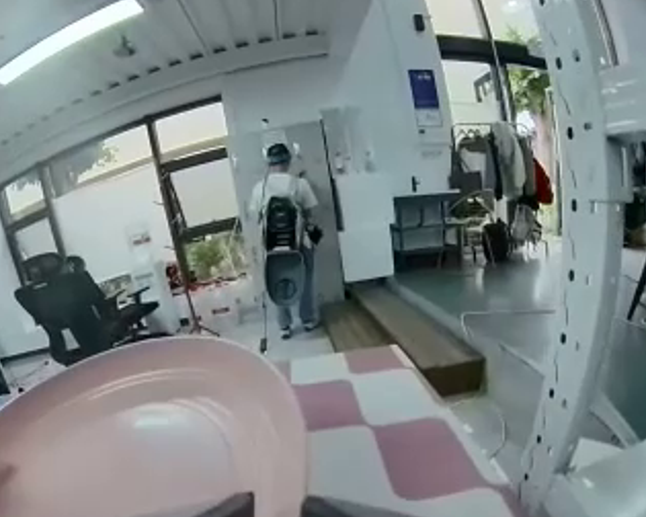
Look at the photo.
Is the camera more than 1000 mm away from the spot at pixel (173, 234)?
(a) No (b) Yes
b
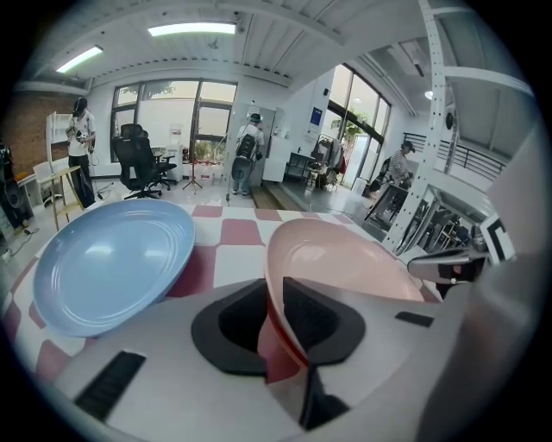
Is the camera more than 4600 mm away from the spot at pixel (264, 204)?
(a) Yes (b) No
b
